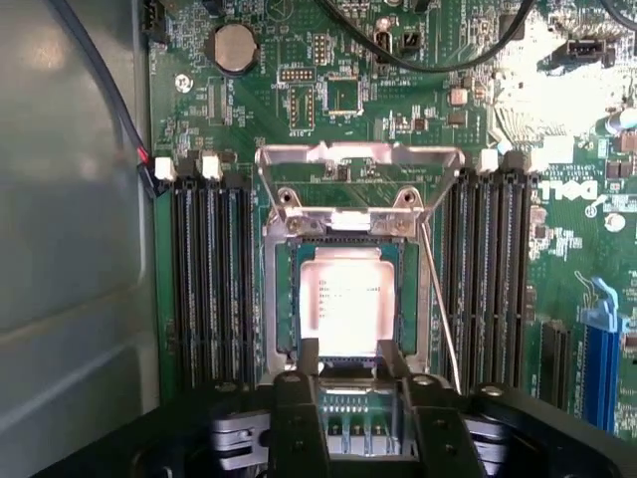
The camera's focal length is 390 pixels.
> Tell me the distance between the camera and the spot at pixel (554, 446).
The spot at pixel (554, 446) sits about 3.4 inches away.
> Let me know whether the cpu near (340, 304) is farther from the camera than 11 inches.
no
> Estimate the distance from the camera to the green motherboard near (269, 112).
7.1 inches from the camera.
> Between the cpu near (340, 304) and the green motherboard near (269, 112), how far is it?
I'd say 3.7 inches.
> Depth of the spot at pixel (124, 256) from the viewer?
Depth: 6.6 inches.
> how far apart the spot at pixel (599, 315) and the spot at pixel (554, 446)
Best guess: 4.4 inches.
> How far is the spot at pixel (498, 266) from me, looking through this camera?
Approximately 7.0 inches.
